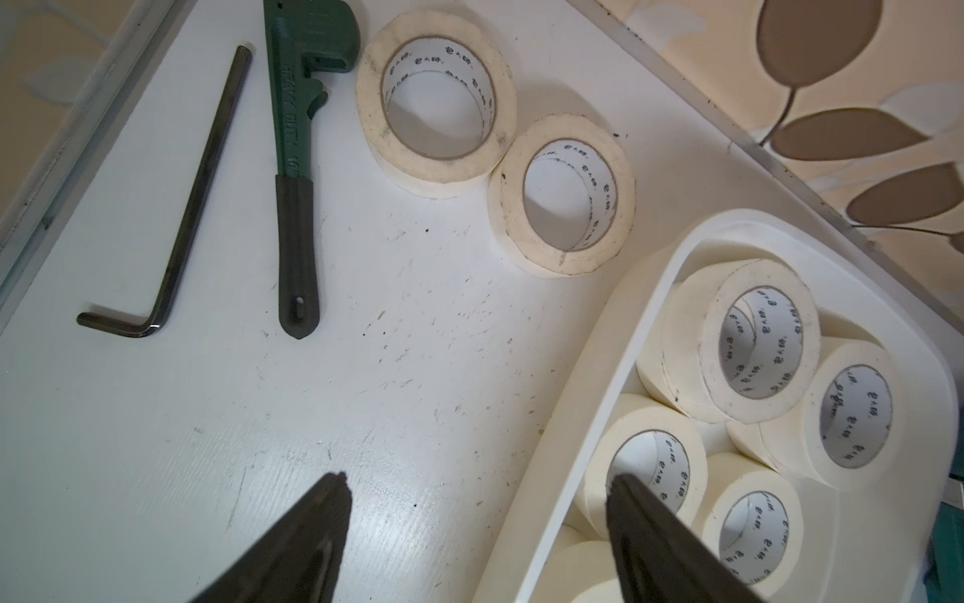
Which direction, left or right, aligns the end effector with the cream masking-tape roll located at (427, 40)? left
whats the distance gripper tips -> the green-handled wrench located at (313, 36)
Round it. 28 cm
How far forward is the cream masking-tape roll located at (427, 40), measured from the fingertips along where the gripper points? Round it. 22 cm
